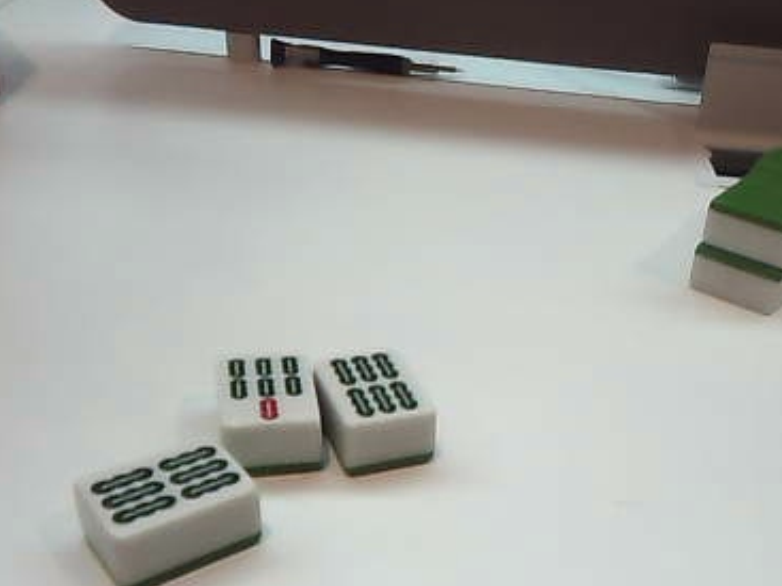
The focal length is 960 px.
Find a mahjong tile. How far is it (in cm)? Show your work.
Position in the image: (160, 516)
Endpoints: (149, 457), (191, 566)
Size in the image = √((191 − 149)² + (566 − 457)²) = 117 px
Real size ≈ 3.6 cm
Depth = focal length × real size ÷ size in the image = 960 × 3.6 ÷ 117 = 29.5 cm
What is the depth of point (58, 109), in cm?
58.0
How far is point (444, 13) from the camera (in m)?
0.659
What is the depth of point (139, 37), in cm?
71.3
